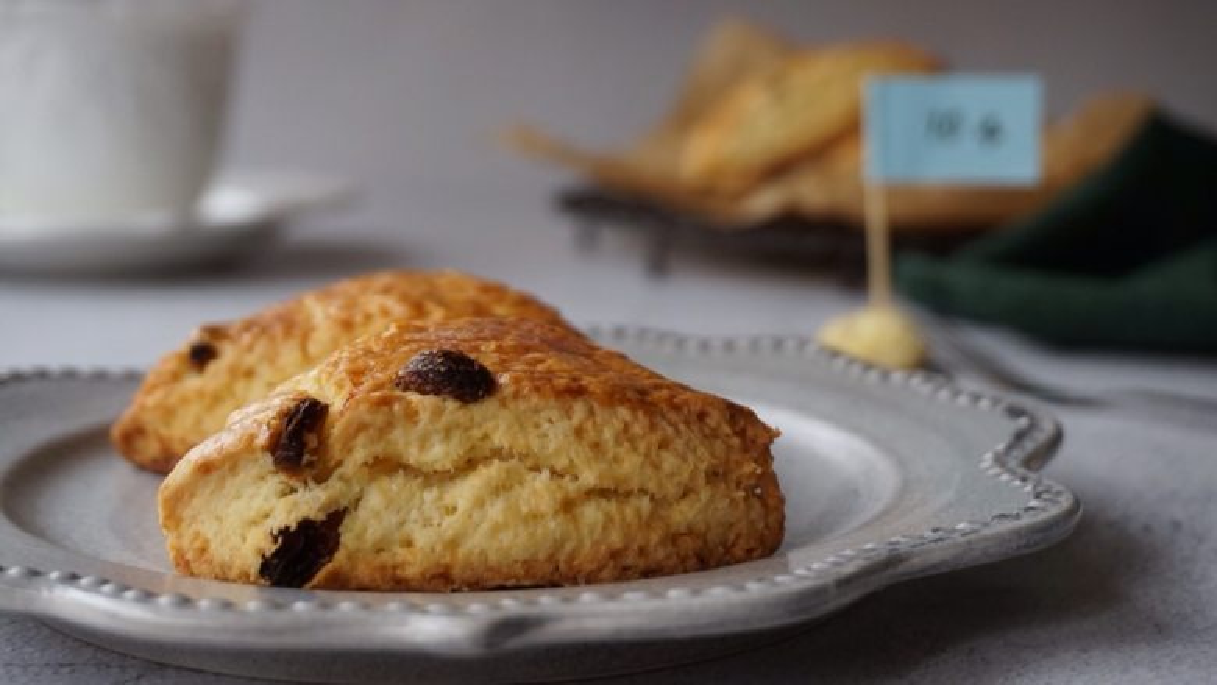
closer to camera (the point at <100, 111> vs the yellow butter dollop) = The yellow butter dollop
the triangular scone located at <475, 468> camera distance = 36 cm
distance the blue label on sign located at <954, 130> to the triangular scone located at <475, 468> = 23 cm
the blue label on sign camera distance = 57 cm
distance the point at <759, 138> to the point at <958, 275> = 9 cm
the point at <958, 275> distance to camera = 59 cm
the point at <759, 138> depth from viewpoint = 67 cm
